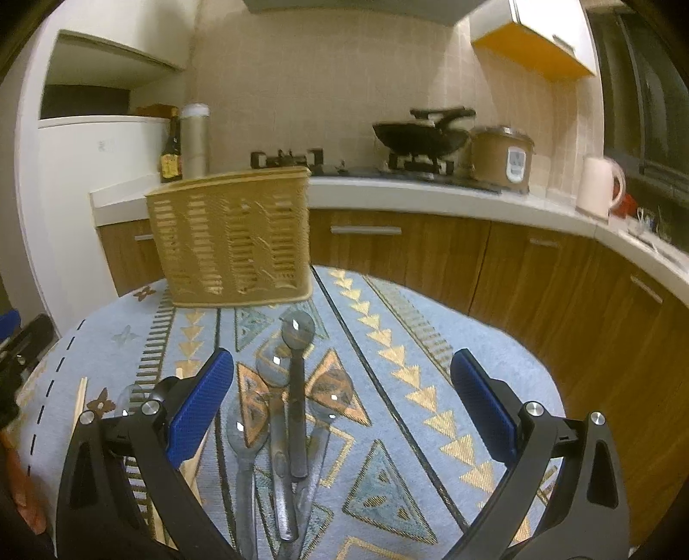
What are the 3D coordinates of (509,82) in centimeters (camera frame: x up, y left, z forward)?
(94.0, -78.3, 80.1)

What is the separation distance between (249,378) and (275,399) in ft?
0.107

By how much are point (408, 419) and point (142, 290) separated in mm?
393

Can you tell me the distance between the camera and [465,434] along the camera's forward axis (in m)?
0.160

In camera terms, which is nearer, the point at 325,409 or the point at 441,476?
the point at 441,476

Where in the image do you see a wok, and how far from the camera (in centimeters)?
(420, 136), 63.2 centimeters

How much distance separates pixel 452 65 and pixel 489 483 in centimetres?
131.1

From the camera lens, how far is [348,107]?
2.907 feet

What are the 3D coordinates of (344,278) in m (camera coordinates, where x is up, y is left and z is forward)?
(0.003, -0.001, 0.359)

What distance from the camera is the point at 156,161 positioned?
2.279ft

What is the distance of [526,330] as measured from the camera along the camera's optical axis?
0.713 metres

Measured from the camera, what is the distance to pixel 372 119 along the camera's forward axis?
3.000 ft

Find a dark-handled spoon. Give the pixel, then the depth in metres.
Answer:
(297,388), 0.196 metres

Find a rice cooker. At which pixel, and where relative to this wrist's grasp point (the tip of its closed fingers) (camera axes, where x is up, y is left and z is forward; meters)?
(502, 157), offset (0.478, -0.570, 0.629)

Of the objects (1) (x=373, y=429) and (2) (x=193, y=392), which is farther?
(1) (x=373, y=429)

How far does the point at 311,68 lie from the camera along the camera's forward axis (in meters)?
0.796

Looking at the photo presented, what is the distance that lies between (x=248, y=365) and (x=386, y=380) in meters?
0.122

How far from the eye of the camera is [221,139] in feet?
2.959

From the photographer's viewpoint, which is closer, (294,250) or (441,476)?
(441,476)

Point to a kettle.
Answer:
(599, 188)

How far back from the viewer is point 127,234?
482mm
